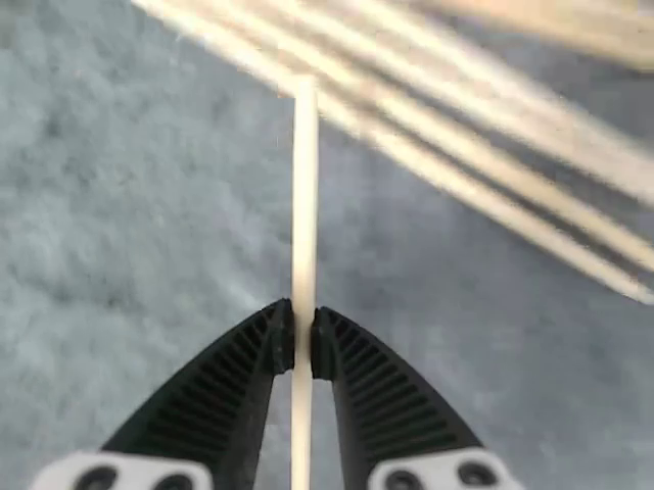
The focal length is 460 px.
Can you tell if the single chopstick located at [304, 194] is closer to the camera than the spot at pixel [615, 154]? yes
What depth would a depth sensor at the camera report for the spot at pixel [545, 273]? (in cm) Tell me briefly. Looks like 16.1 cm.
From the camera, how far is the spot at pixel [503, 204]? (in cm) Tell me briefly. Maybe 15.1 cm.
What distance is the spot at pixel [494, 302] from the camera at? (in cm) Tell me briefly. Looks like 16.3 cm.
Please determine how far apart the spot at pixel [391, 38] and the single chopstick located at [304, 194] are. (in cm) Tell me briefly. Around 5.2 cm, point to point.
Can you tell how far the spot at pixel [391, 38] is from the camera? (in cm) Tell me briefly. About 13.2 cm from the camera.
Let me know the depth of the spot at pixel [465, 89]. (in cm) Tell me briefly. Looks like 13.8 cm.
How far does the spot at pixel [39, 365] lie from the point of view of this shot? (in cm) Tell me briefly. Roughly 15.9 cm from the viewpoint.
